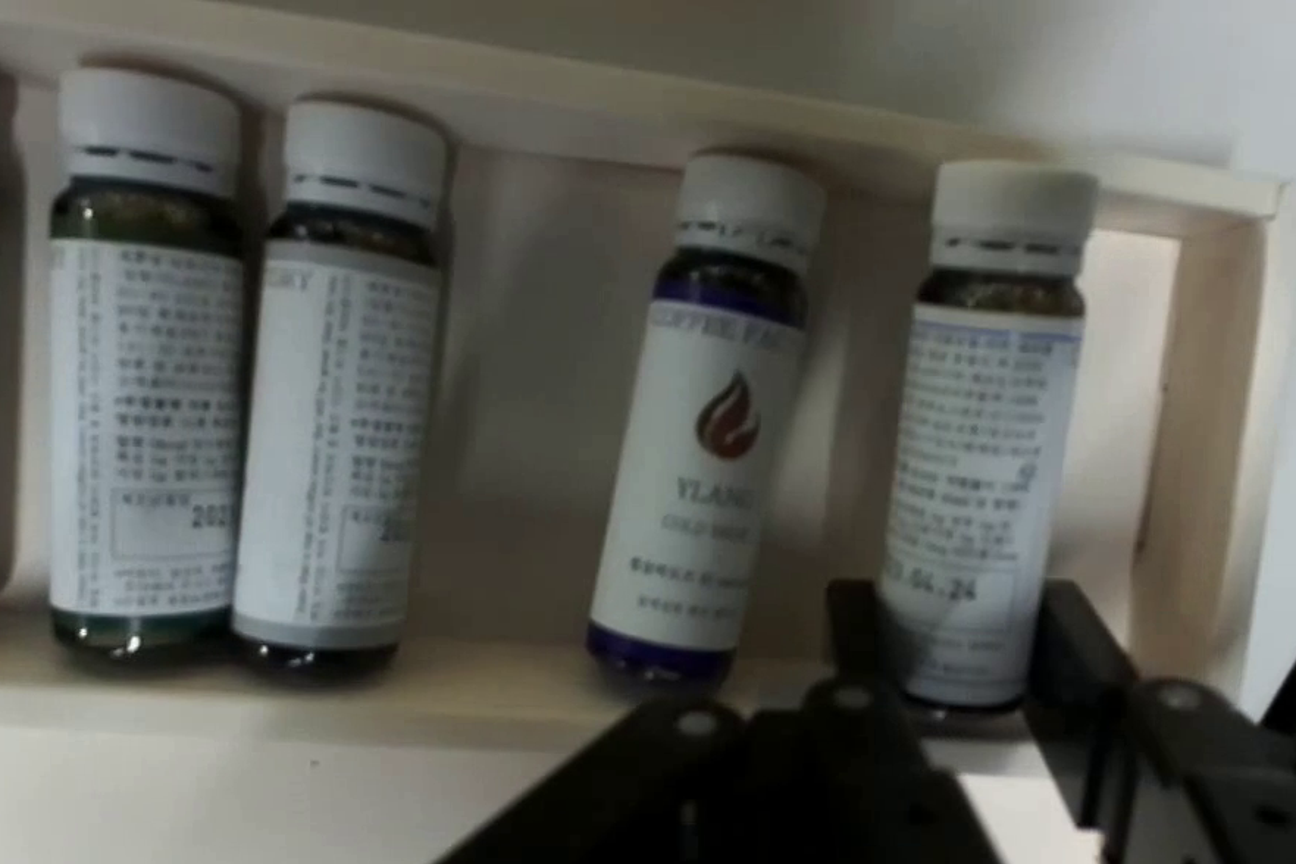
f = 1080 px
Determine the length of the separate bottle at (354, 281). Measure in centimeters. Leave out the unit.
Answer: 7.8
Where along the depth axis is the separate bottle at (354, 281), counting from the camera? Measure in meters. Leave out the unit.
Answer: 0.143
